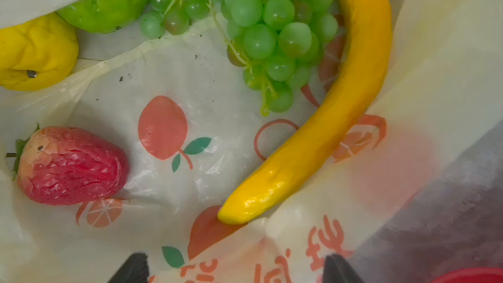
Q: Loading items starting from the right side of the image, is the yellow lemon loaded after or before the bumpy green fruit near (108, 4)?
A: after
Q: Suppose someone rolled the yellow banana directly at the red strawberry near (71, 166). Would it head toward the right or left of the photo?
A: left
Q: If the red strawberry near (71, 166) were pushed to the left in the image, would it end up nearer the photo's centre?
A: no
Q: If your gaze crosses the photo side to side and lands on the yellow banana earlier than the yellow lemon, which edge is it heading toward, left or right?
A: left
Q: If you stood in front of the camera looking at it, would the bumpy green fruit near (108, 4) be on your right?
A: yes
